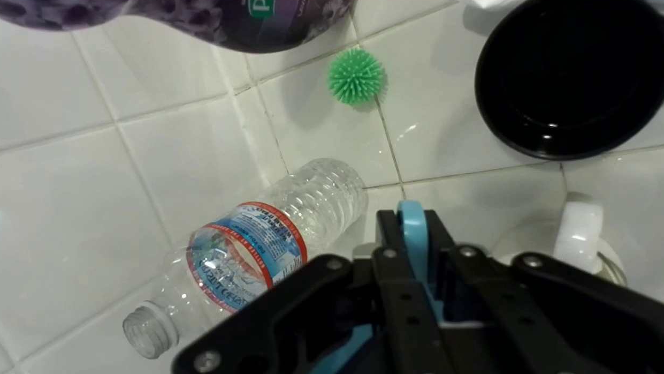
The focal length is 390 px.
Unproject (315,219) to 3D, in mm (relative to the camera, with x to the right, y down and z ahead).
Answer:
(-11, 23, 271)

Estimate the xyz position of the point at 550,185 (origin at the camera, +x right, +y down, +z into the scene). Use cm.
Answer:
(14.3, -0.1, 25.3)

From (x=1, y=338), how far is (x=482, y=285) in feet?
0.843

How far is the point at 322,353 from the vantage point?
0.376ft

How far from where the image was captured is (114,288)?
270 mm

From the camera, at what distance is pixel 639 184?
227 millimetres

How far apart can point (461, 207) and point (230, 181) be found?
0.656ft

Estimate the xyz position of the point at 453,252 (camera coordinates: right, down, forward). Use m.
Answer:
(0.040, 0.021, 0.127)

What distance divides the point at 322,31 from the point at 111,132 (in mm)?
166

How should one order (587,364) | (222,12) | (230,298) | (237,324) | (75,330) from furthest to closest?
1. (75,330)
2. (230,298)
3. (222,12)
4. (237,324)
5. (587,364)

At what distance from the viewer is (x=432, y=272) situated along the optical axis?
14.4 cm

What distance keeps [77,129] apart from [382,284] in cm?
25.2

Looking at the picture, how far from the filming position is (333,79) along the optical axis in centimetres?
27.5

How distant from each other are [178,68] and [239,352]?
11.92 inches

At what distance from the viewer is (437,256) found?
0.450ft

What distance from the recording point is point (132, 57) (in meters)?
0.303

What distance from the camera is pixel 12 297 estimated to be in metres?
0.225

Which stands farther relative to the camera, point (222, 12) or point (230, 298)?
point (230, 298)

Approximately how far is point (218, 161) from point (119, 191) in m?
0.088

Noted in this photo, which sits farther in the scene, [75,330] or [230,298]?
[75,330]

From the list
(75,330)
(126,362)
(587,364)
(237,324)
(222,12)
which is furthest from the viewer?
(126,362)

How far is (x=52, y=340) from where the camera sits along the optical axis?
0.779 feet

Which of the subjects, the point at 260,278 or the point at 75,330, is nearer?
the point at 260,278
